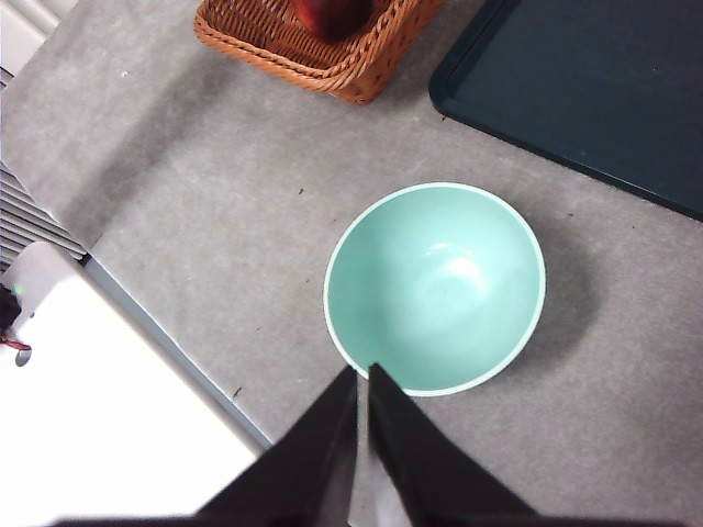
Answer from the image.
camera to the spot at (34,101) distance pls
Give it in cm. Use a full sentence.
The spot at (34,101) appears at a camera distance of 59.9cm.
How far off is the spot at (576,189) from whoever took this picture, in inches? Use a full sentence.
The distance from the camera to the spot at (576,189) is 12.2in.
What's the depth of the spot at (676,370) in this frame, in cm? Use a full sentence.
In camera coordinates, the spot at (676,370) has a depth of 25.5cm.
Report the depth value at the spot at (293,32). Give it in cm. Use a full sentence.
The depth of the spot at (293,32) is 45.2cm.
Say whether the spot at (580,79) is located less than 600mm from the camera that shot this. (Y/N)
Y
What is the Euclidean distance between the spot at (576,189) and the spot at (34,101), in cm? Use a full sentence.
The segment joining the spot at (576,189) and the spot at (34,101) has a length of 61.9cm.
